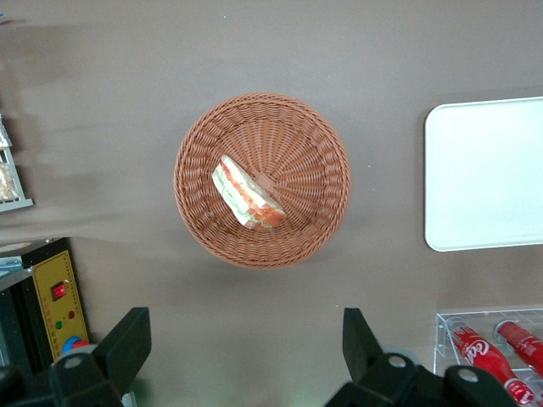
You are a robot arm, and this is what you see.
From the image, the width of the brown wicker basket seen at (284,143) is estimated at 11 in.
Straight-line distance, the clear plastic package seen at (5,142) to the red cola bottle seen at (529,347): 38 in.
